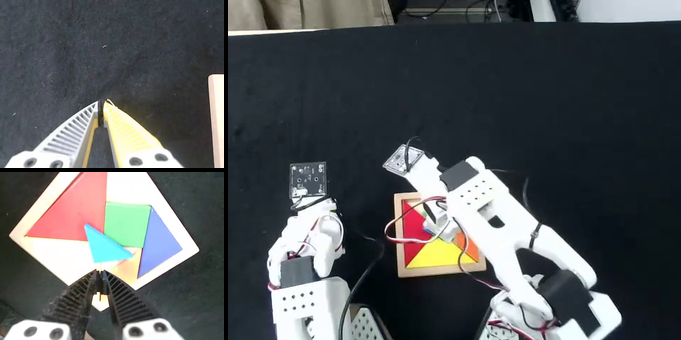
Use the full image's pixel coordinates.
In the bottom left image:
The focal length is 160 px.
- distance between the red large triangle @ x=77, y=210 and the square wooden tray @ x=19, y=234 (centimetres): 5.8
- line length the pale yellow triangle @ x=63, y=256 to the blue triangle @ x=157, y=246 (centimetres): 8.8
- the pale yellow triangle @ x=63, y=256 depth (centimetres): 15.2
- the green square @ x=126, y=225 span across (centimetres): 3.6
